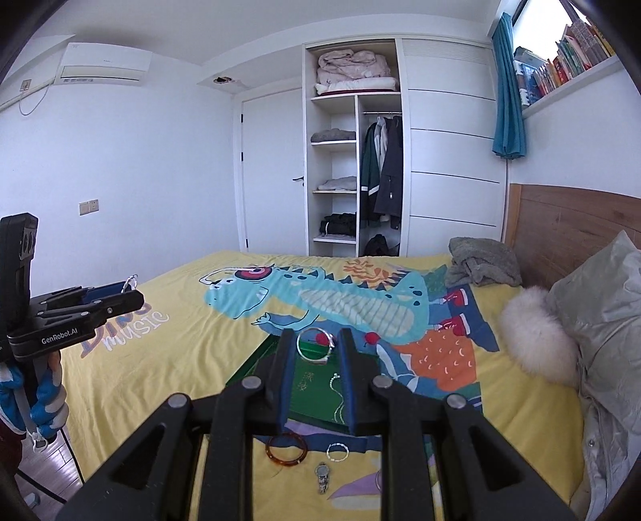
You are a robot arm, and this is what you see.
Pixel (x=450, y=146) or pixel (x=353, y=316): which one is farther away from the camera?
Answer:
Pixel (x=450, y=146).
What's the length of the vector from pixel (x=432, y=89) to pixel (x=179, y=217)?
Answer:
2.32 metres.
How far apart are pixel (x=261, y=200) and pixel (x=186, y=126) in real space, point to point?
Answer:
1.17 metres.
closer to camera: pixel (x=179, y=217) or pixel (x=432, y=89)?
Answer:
Pixel (x=432, y=89).
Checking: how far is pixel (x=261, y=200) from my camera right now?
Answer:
2.60 metres.
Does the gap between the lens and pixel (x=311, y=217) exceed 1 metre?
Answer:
Yes.
